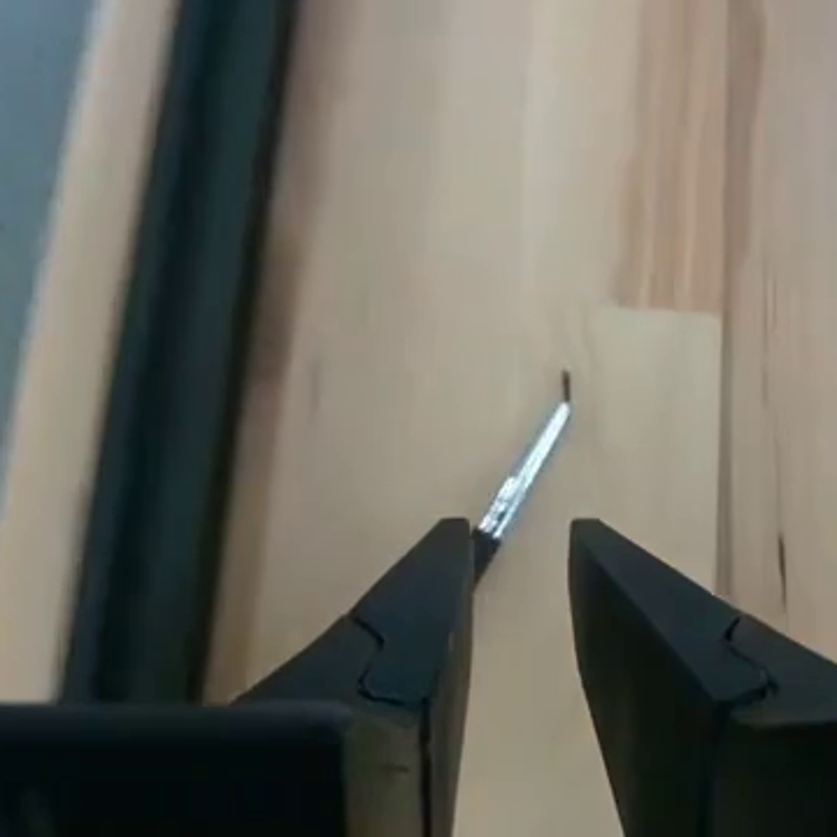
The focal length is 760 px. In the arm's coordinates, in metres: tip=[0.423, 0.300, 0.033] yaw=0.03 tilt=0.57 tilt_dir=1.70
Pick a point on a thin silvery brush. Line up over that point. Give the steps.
Thin silvery brush: pixel (521, 475)
Going straight down, the gripper lands at: (522, 565)
Offset right in the picture: about 0.000 m
Offset up in the picture: about 0.016 m
Picture right, in the arm's axes = (cos(yaw), sin(yaw)) = (cos(0.03), sin(0.03)) = (1.000, 0.030)
Picture up, in the arm's axes = (-sin(yaw), cos(yaw)) = (-0.030, 1.000)
Move = offset right * picture right + offset up * picture up = 0.000 * (1.000, 0.030) + 0.016 * (-0.030, 1.000) = (0.000, 0.016) m
New position = tip + move = (0.423, 0.300) + (0.000, 0.016) = (0.423, 0.316) m
Length of the move = sqrt(0.000^2 + 0.016^2) = 0.016 m
Lined up to begin with (within 0.02 m)? 0.016 < 0.02, so yes
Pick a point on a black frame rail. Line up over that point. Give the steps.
Black frame rail: pixel (184, 349)
Going straight down, the gripper lands at: (522, 565)
Offset right in the picture: about -0.061 m
Offset up in the picture: about 0.038 m
Picture right, in the arm's axes = (cos(yaw), sin(yaw)) = (cos(0.03), sin(0.03)) = (1.000, 0.030)
Picture up, in the arm's axes = (-sin(yaw), cos(yaw)) = (-0.030, 1.000)
Move = offset right * picture right + offset up * picture up = -0.061 * (1.000, 0.030) + 0.038 * (-0.030, 1.000) = (-0.062, 0.036) m
New position = tip + move = (0.423, 0.300) + (-0.062, 0.036) = (0.361, 0.336) m
Length of the move = sqrt((-0.062)^2 + 0.036^2) = 0.072 m
Lined up to begin with (within 0.02 m)? 0.072 >= 0.02, so no
